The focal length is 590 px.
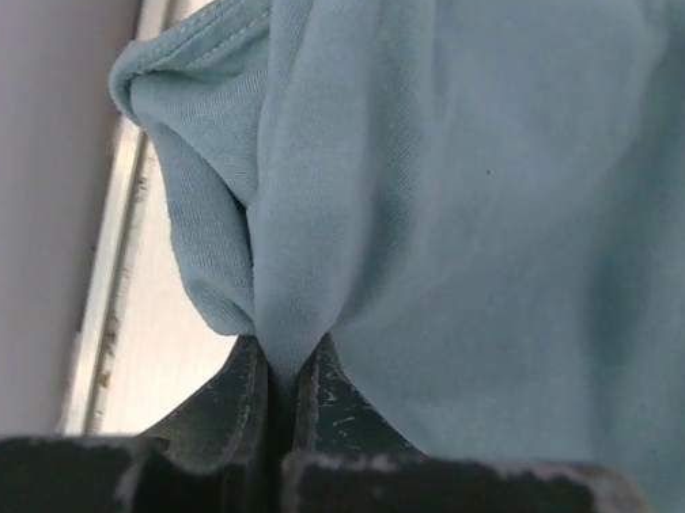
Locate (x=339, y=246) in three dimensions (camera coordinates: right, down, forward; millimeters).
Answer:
(-1, -2, 131)

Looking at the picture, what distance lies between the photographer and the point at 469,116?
0.537 ft

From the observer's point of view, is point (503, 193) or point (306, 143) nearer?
point (306, 143)

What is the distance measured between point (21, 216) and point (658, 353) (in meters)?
0.238

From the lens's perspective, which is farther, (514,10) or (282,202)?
(514,10)

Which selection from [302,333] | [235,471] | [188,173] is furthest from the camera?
[188,173]

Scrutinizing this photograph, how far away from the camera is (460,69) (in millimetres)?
162

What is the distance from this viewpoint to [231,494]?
0.050m

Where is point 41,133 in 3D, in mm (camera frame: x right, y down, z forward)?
(-120, -49, 229)

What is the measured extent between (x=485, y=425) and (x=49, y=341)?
0.200 m

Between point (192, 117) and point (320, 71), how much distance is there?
0.041 m

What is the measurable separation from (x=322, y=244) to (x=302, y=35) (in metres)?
0.048

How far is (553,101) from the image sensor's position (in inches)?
6.85

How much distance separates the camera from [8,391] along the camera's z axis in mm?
256

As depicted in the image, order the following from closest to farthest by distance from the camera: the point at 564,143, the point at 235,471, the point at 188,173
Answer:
the point at 235,471
the point at 188,173
the point at 564,143

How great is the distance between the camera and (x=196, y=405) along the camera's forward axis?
0.300 ft

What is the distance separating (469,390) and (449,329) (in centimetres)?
2.0

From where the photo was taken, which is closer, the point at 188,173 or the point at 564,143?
the point at 188,173

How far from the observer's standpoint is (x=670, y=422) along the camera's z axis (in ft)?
0.608

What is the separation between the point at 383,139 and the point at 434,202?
0.078 feet

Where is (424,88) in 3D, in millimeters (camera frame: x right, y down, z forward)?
(21, -42, 150)

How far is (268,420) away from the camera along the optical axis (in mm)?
86

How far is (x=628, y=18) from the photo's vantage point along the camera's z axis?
6.87 inches
